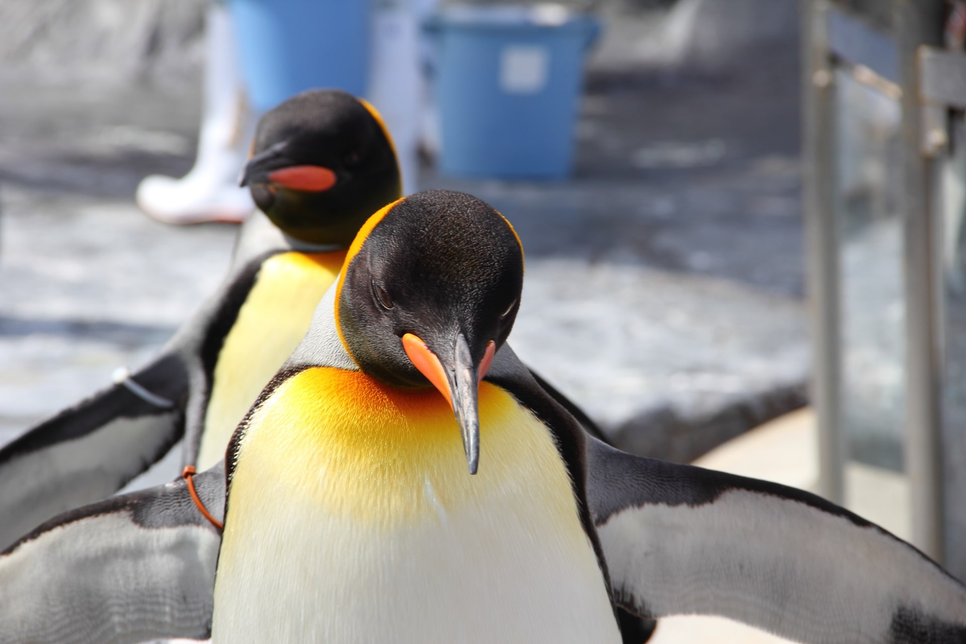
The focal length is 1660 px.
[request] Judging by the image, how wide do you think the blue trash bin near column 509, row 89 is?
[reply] 0.29 m
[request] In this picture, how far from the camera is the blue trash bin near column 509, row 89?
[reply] 2.84 m
